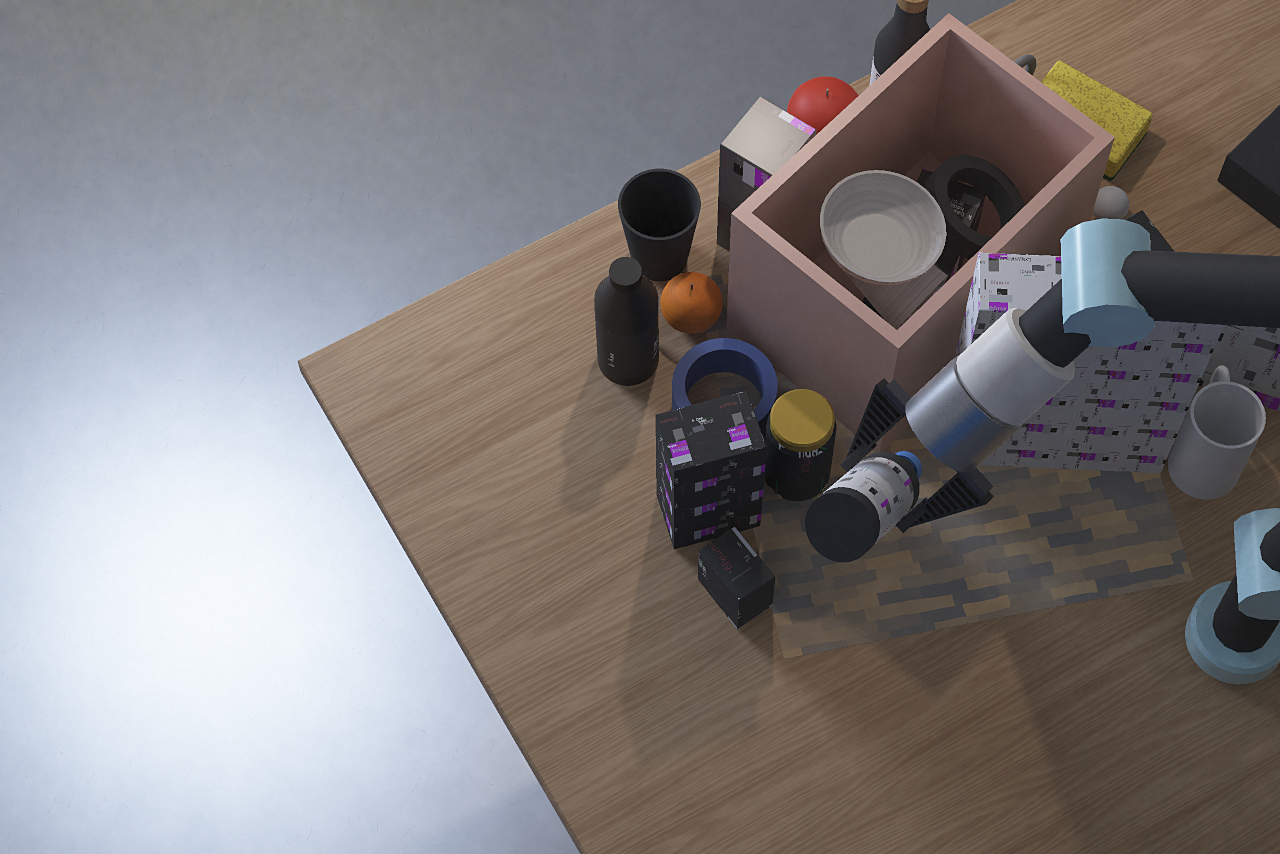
<question>Is distance camera to the spot at (845, 276) smaller than 100 centimetres? Return a boolean.</question>
<answer>false</answer>
<question>Estimate the distance that separates the spot at (471, 363) and the spot at (1260, 606).</question>
<answer>79 centimetres</answer>
<question>depth of the bottle at (627, 324)</question>
<answer>229 centimetres</answer>
<question>Quick one: depth of the spot at (813, 22)?</question>
<answer>372 centimetres</answer>
<question>What's the depth of the box at (736, 577) in this frame?</question>
<answer>223 centimetres</answer>
<question>delta depth the spot at (708, 149) vs the jar at (799, 445)?</question>
<answer>139 centimetres</answer>
